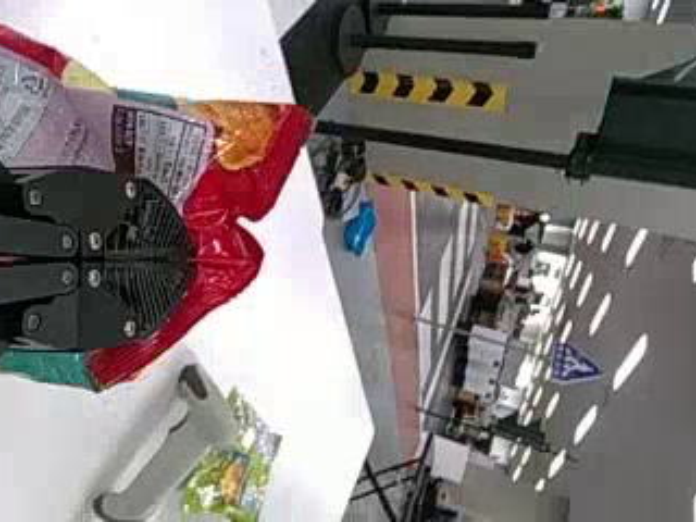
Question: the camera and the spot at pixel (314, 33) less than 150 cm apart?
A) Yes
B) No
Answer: B

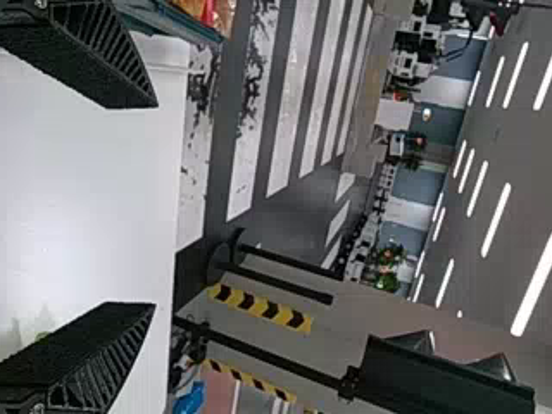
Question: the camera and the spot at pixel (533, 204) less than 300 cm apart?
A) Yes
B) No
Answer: B

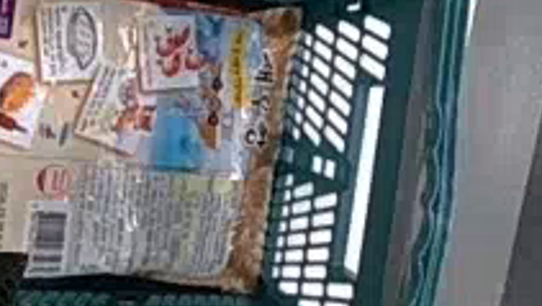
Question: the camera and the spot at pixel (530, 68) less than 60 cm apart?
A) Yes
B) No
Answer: B

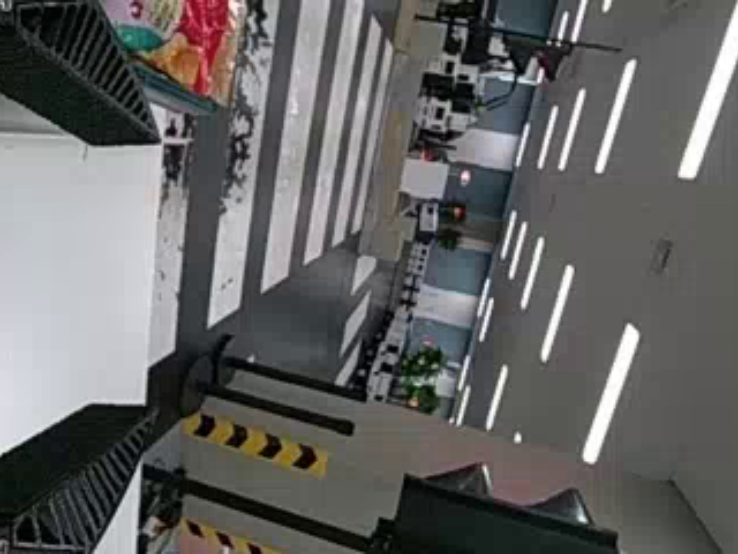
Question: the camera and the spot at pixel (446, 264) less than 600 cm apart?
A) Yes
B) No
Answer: B

